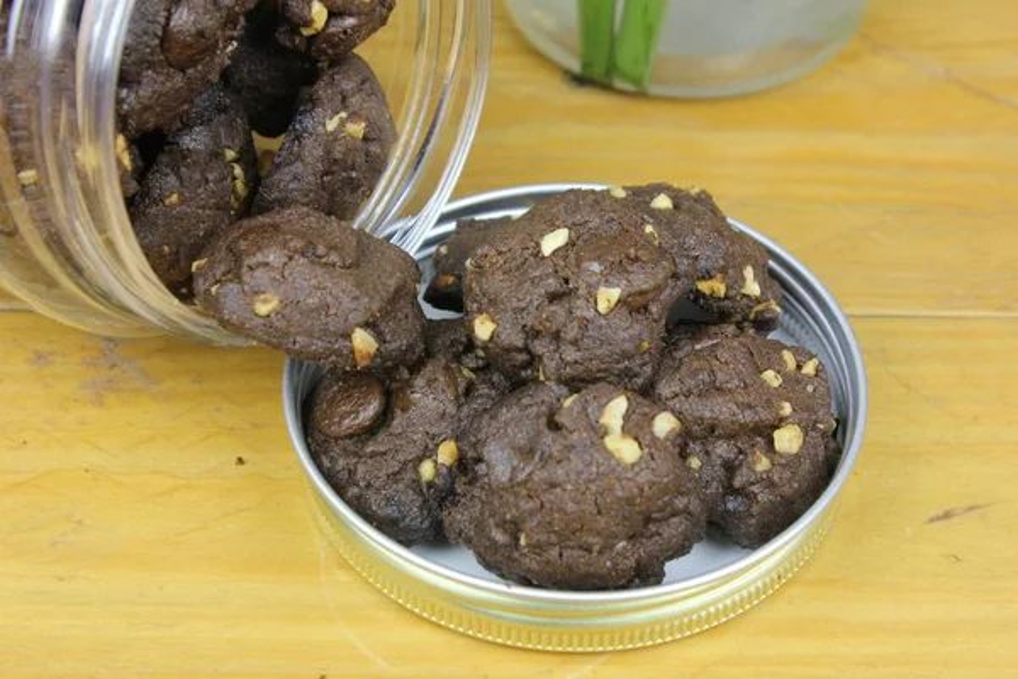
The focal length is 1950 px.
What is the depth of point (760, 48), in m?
0.431
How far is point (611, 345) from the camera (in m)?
0.312
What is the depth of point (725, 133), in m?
0.426
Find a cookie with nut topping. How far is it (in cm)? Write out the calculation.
Position in the image: (576, 488)
Endpoints: (457, 481), (698, 498)
Apparent size = √((698 − 457)² + (498 − 481)²) = 242 px
Real size ≈ 3.7 cm
Depth = focal length × real size ÷ apparent size = 1950 × 3.7 ÷ 242 = 29.8 cm
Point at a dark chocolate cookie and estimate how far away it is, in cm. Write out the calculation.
Position in the image: (686, 238)
Endpoints: (570, 190), (777, 296)
Apparent size = √((777 − 570)² + (296 − 190)²) = 233 px
Real size ≈ 3.9 cm
Depth = focal length × real size ÷ apparent size = 1950 × 3.9 ÷ 233 = 32.6 cm
